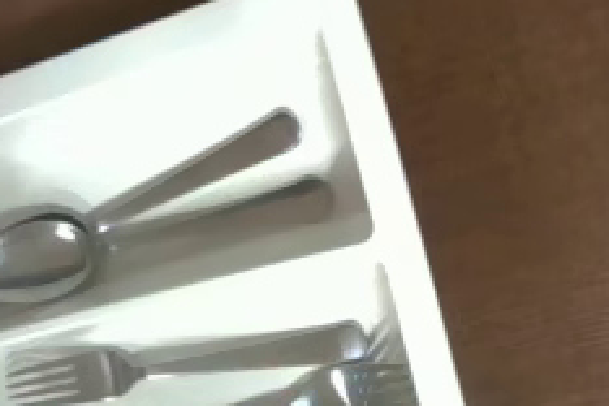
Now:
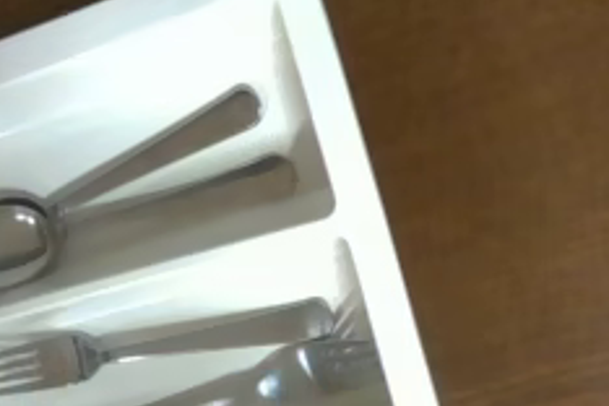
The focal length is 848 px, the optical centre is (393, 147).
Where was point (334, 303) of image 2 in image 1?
[368, 326]
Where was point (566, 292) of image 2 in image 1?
[601, 321]
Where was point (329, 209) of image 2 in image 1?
[366, 233]
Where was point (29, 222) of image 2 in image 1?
[70, 238]
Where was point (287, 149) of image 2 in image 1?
[326, 172]
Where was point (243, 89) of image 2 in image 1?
[283, 112]
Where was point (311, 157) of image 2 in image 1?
[349, 181]
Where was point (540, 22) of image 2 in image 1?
[579, 51]
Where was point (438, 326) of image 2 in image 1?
[472, 352]
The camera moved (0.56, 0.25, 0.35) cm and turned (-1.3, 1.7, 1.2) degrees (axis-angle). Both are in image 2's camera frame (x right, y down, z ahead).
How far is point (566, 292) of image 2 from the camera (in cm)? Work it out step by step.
Match in image 1: (601, 321)
Lens distortion: small
Corrected for the turn = (601, 321) rotated by (1.3, -1.7, -1.2) degrees = (577, 296)
Disparity in x = 577 - 566 = 11 px
Pixels from centre = 577 - 393 = 184 px
Depth = (focal length * move right - pixels from centre * move ahead) / disparity = (848 * 0.56 - 184 * 0.35) / 11 = (474.88 - 64.4) / 11 = 410.48 / 11 = 37.3 cm
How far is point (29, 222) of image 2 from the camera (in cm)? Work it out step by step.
Match in image 1: (70, 238)
Lens distortion: small
Corrected for the turn = (70, 238) rotated by (1.3, -1.7, -1.2) degrees = (43, 227)
Disparity in x = 43 - 29 = 14 px
Pixels from centre = 43 - 393 = -350 px
Depth = (focal length * move right - pixels from centre * move ahead) / disparity = (848 * 0.56 - (-350) * 0.35) / 14 = (474.88 - (-122.5)) / 14 = 597.38 / 14 = 42.7 cm
